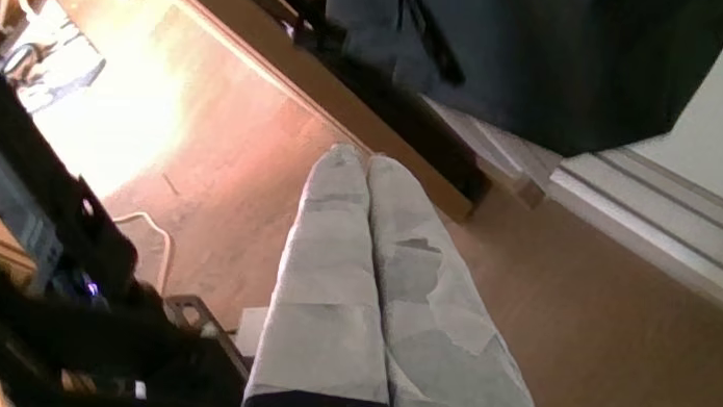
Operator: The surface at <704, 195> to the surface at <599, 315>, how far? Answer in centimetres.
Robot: 19.1 centimetres
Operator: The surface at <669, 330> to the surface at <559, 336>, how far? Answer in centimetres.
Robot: 13.0 centimetres
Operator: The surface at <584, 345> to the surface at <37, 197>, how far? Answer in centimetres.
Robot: 66.5 centimetres
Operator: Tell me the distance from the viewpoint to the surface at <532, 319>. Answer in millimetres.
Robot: 920 millimetres
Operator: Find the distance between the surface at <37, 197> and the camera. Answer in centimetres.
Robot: 53.4 centimetres
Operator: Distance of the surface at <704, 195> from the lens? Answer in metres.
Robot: 0.801 metres
